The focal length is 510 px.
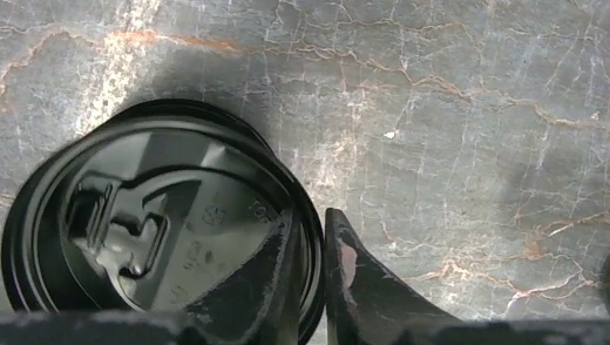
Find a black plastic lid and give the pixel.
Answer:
[147, 210]

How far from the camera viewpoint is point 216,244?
0.582ft

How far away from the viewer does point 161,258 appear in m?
0.178

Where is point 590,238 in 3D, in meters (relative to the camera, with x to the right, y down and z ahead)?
(0.156, 0.036, 0.273)

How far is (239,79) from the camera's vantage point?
221mm

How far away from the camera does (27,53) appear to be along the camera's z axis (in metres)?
0.207

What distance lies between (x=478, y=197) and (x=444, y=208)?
0.060 feet

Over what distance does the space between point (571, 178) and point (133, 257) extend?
0.708ft

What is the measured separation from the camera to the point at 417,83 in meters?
0.232

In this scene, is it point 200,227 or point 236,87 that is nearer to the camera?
point 200,227

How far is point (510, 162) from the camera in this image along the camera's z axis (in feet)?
0.824

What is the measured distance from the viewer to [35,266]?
0.530ft

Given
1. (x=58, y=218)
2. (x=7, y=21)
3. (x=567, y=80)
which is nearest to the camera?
(x=58, y=218)

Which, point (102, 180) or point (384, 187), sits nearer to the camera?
point (102, 180)

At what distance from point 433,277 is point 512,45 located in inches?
4.87

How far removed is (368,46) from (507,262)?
140 millimetres

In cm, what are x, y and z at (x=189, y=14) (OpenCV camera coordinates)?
(-4.8, -6.6, 21.0)

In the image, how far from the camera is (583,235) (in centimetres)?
27.1
